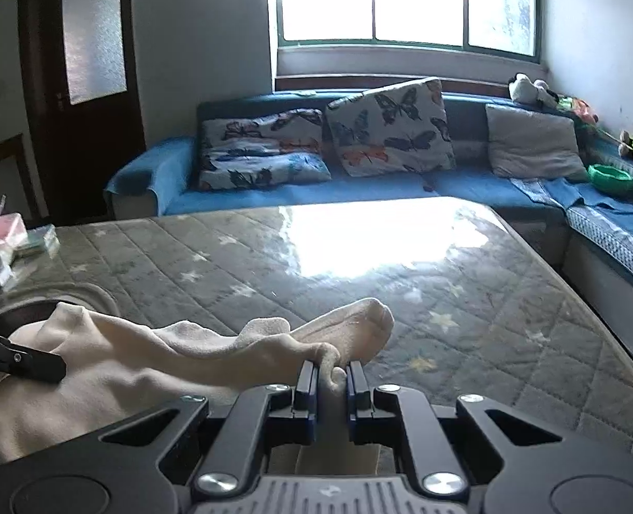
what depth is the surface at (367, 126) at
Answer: 6.1 feet
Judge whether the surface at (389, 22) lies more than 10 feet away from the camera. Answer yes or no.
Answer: No
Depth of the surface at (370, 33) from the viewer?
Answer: 8.1 feet
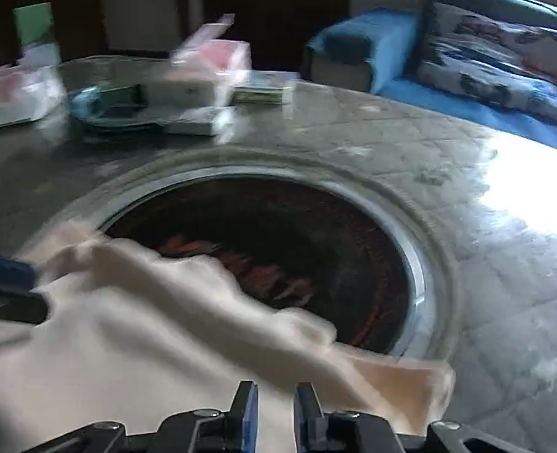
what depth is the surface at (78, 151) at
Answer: 1.5 feet
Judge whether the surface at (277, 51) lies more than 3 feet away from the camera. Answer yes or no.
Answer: Yes
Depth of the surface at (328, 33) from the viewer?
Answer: 4.5 feet
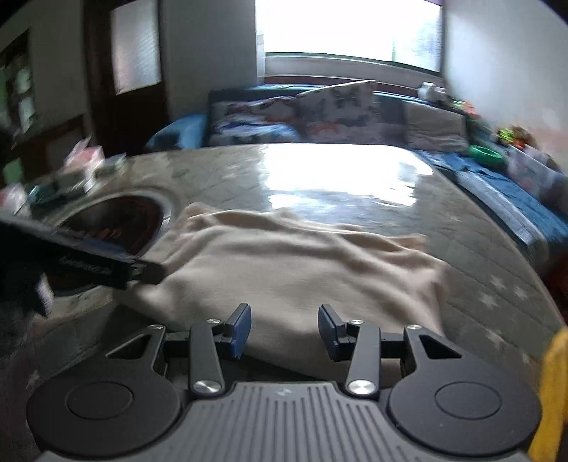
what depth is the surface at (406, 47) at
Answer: 6.8 feet
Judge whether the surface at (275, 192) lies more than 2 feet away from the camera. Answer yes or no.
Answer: No
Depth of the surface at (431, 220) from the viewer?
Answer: 1.1 feet
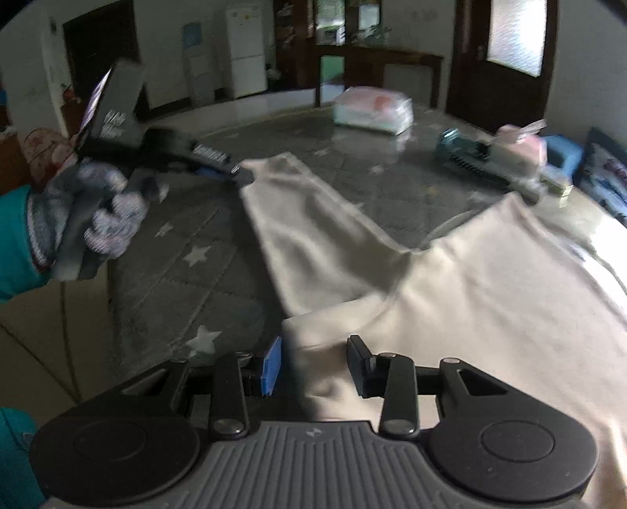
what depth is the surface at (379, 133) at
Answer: 1.5 feet
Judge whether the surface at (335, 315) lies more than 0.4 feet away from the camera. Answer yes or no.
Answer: Yes
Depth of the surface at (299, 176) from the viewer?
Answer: 1.0 feet
